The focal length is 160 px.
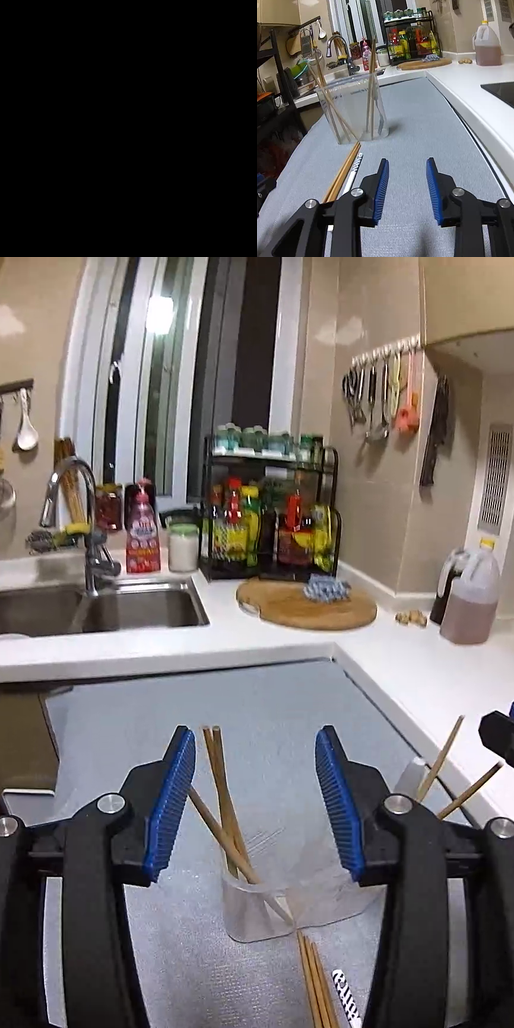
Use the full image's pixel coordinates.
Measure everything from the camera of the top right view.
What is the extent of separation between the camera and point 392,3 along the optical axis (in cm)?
107.8

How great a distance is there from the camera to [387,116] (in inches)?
18.56

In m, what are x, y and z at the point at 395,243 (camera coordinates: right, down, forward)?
(0.007, 0.142, 0.154)

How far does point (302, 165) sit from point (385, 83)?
1.912 ft

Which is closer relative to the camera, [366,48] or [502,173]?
[502,173]

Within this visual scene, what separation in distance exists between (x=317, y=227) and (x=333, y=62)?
130.0cm

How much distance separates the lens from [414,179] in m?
0.241

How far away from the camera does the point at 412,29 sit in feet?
3.486

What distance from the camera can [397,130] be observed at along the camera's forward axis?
1.275ft

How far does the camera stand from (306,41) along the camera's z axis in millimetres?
1178

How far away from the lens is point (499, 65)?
615mm

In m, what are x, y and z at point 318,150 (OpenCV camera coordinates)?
(-0.184, 0.060, 0.398)

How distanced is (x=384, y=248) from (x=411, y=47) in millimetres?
1238

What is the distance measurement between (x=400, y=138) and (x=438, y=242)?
0.791 feet

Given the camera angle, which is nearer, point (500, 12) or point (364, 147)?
point (364, 147)

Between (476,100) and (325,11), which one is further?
(325,11)

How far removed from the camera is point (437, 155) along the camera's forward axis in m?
0.273
